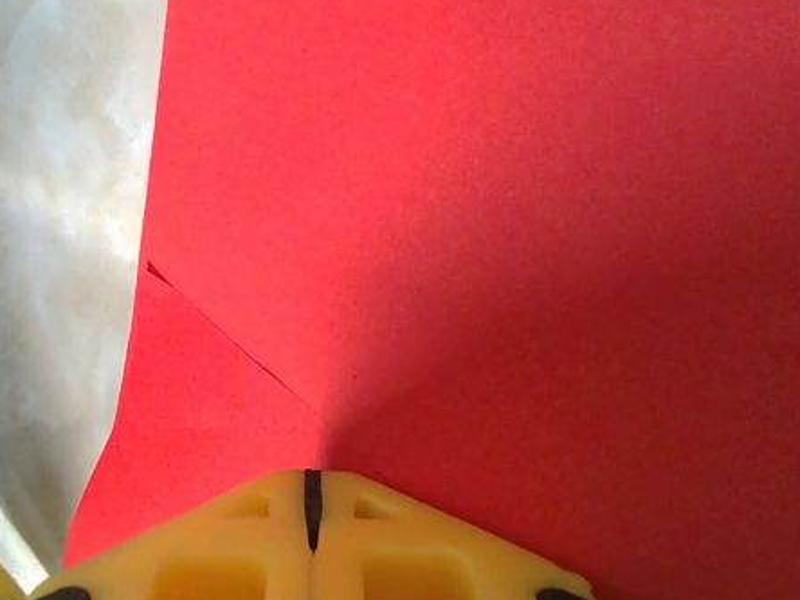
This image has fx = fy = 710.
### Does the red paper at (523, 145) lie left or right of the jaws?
Right, no doubt.

